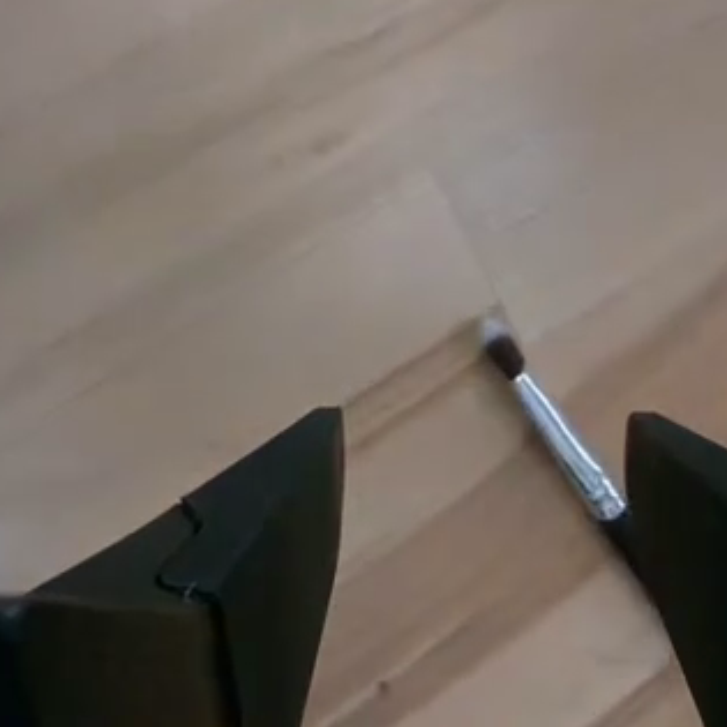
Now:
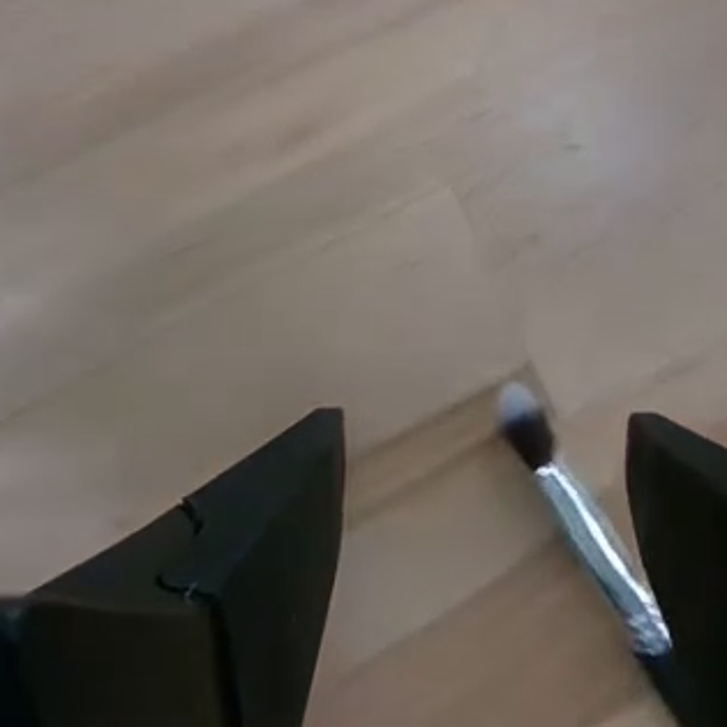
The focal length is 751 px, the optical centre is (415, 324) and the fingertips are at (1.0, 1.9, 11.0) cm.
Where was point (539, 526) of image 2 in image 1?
[518, 425]
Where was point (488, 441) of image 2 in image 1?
[474, 363]
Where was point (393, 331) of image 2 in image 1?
[400, 284]
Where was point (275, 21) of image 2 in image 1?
[303, 67]
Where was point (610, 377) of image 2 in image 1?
[561, 309]
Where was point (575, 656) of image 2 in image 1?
[551, 535]
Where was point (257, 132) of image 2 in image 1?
[288, 148]
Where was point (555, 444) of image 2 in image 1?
[524, 363]
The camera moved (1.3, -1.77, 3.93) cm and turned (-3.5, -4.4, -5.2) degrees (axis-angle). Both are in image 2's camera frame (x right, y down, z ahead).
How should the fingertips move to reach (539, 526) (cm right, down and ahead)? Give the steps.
Match in image 1: (518, 425)
Lens distortion: small
Corrected for the turn = (518, 425) rotated by (3.5, 4.4, 5.2) degrees = (569, 391)
Disparity in y = 391 - 526 = -135 px
Pixels from centre = 391 - 324 = 67 px
Depth = (focal length × move down - pixels from centre × move ahead) / disparity = (751 × (-1.77) - 67 × 3.93) / (-135) = (-1329.27 - 263.31) / (-135) = -1592.58 / (-135) = 11.8 cm
Right of the camera = (x - centre x) × depth / focal length = (539 - 415) × 11.8 / 751 = 1.9 cm
Down from the camera = (y - centre y) × depth / focal length = (526 - 324) × 11.8 / 751 = 3.2 cm
Offset = (right, down, depth) - fingertips = (1.9, 3.2, 11.8) - (1.0, 1.9, 11.0) = (0.9, 1.3, 0.8) cm
Is that point where the fingertips would close? maybe
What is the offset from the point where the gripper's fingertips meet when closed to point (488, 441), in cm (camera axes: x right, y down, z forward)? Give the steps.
Match in image 1: (474, 363)
Lens distortion: small
Corrected for the turn = (474, 363) rotated by (3.5, 4.4, 5.2) degrees = (531, 325)
Disparity in y = 325 - 441 = -116 px
Pixels from centre = 325 - 324 = 1 px
Depth = (focal length × move down - pixels from centre × move ahead) / disparity = (751 × (-1.77) - 1 × 3.93) / (-116) = (-1329.27 - 3.93) / (-116) = -1333.2 / (-116) = 11.5 cm
Right of the camera = (x - centre x) × depth / focal length = (488 - 415) × 11.5 / 751 = 1.1 cm
Down from the camera = (y - centre y) × depth / focal length = (441 - 324) × 11.5 / 751 = 1.8 cm
Offset = (right, down, depth) - fingertips = (1.1, 1.8, 11.5) - (1.0, 1.9, 11.0) = (0.1, -0.1, 0.5) cm
Is that point where the fingertips would close? maybe
